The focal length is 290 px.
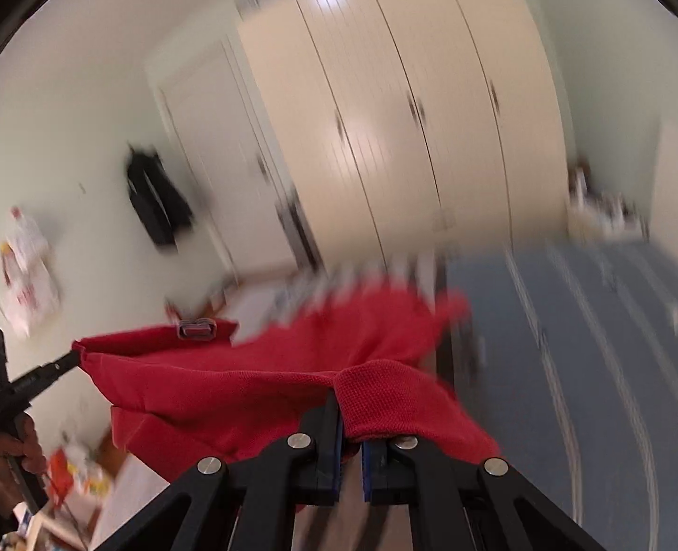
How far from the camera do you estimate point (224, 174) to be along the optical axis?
2248 mm

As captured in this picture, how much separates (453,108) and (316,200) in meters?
0.855

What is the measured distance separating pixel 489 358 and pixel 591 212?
105.9 cm

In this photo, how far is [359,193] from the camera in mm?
1468

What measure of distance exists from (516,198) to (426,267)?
739 mm

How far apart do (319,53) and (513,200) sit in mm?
1190

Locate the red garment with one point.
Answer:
(257,382)

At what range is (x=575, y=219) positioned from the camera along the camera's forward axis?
42.64 inches

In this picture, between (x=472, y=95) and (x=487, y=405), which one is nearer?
(x=487, y=405)

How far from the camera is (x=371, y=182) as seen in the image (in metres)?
1.421

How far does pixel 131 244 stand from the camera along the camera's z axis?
72.46 inches

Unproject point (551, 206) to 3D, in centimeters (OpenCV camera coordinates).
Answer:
(109.4, -39.0, 119.6)

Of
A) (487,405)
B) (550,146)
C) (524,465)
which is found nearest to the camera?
(524,465)

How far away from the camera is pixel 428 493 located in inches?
2.13

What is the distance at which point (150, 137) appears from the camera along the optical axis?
1923mm

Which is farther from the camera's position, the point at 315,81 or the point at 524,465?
the point at 315,81

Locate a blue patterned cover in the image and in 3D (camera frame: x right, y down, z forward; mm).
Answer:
(587,358), at (544, 166, 443)

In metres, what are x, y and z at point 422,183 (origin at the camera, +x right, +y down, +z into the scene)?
(0.410, -0.465, 1.357)

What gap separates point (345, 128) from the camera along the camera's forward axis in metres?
1.289
